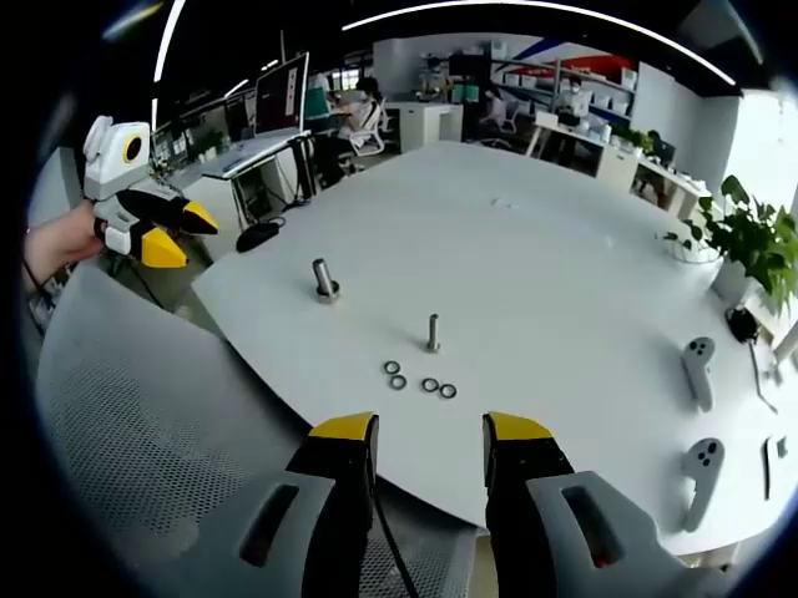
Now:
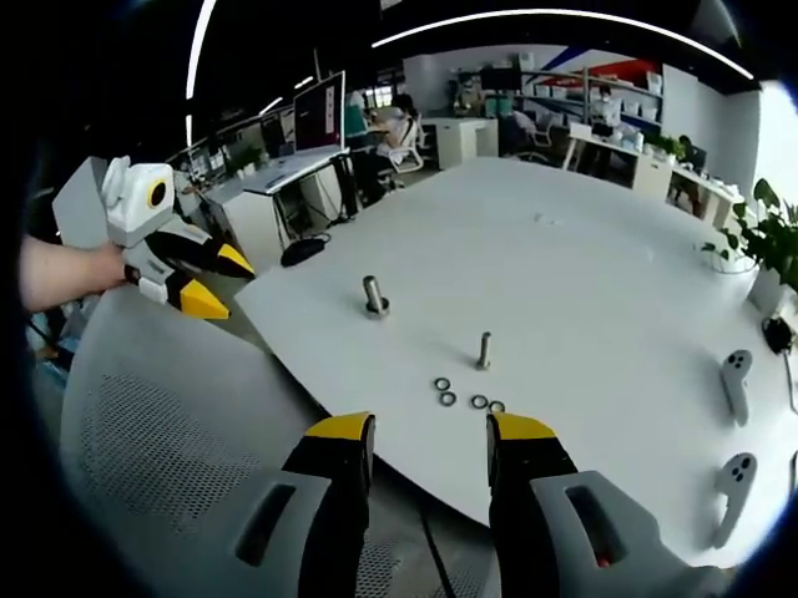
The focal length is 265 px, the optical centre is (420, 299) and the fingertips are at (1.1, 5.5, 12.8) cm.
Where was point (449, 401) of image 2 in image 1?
[399, 385]
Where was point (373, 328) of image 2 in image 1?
[323, 312]
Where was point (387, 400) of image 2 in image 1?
[338, 386]
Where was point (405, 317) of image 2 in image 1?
[356, 300]
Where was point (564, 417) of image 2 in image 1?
[524, 402]
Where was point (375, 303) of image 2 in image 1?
[326, 286]
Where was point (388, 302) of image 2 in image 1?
[338, 285]
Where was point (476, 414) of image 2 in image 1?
[427, 397]
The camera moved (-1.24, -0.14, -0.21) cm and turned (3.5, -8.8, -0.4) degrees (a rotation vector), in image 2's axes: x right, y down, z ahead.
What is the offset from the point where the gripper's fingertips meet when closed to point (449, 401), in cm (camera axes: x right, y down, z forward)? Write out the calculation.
In image 1: (399, 385)
Lens distortion: too large to triangulate
Depth ≈ 27.2 cm
Right of the camera ≈ 3.2 cm
Down from the camera ≈ 11.2 cm
From the fingertips = (right, down, depth) - fingertips = (3.2, 11.2, 27.2) - (1.1, 5.5, 12.8) = (2.1, 5.7, 14.4) cm
Between the fingers? no
